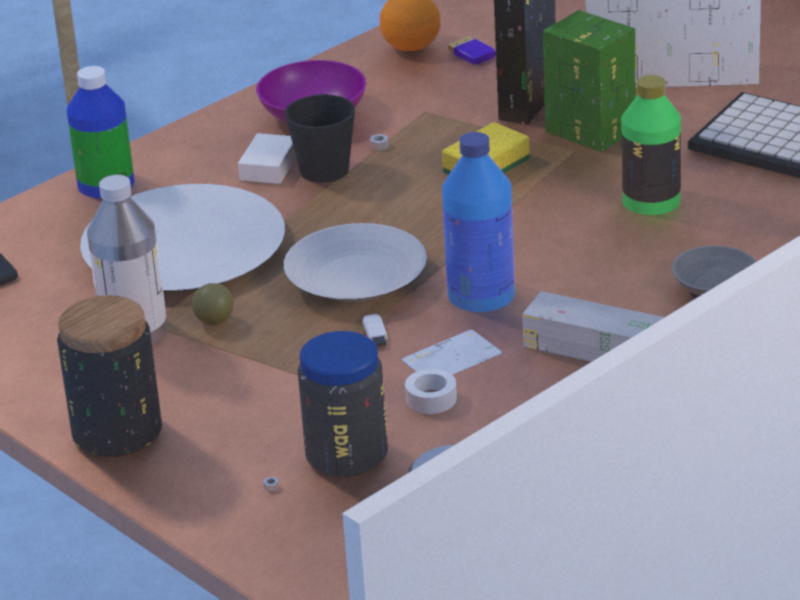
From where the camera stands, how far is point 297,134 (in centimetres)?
279.6

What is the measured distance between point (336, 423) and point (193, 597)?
994 mm

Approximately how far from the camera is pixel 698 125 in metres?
2.894

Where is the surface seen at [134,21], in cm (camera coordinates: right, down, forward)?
(-48.9, -51.3, 468.6)

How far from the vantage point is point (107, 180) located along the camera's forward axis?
250.6 cm

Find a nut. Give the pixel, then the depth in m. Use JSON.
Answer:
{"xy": [379, 142], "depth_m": 2.879}

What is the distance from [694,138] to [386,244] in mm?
395

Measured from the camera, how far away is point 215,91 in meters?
4.434

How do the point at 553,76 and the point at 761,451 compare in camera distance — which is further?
the point at 553,76

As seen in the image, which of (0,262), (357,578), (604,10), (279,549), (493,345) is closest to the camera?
(357,578)

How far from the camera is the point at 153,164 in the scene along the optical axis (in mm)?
2888

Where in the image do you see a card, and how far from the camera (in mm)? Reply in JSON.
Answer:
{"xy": [453, 354], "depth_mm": 2527}

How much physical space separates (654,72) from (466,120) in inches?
9.05

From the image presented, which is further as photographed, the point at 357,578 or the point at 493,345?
the point at 493,345

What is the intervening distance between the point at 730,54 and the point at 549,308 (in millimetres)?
575

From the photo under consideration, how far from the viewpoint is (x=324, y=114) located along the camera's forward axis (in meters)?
2.852

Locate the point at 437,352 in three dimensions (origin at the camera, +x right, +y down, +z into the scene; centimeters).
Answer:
(3.7, 5.2, 253.1)

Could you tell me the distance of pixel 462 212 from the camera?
2.532m

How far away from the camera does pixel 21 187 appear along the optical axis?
4186 mm
